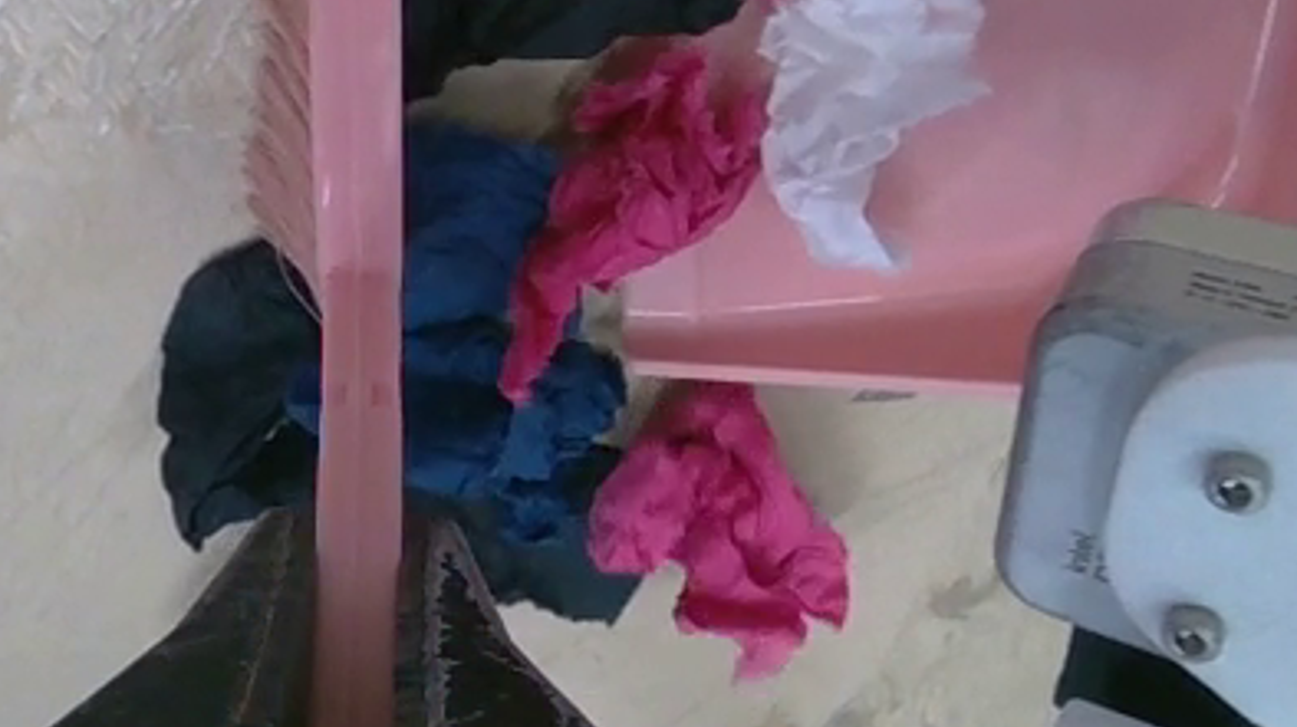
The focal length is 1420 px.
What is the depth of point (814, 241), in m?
0.28
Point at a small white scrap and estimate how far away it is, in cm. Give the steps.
Location: (877, 18)
Opposite edges: (762, 37), (922, 121)
Span in pixels = sqrt((922 - 762)**2 + (121 - 37)**2) = 181 px
Physical span ~ 3.5 cm
Depth = focal length * physical span / span in pixels = 1420 * 3.5 / 181 = 27.5 cm
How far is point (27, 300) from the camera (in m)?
0.30
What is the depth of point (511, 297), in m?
0.27
